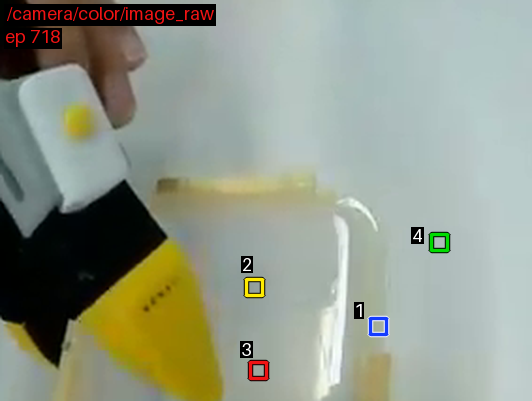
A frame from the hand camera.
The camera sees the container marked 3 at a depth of 18 cm.
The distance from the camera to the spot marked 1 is 18 cm.
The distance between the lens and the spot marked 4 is 20 cm.
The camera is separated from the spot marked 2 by 21 cm.
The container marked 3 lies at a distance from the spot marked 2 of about 4 cm.
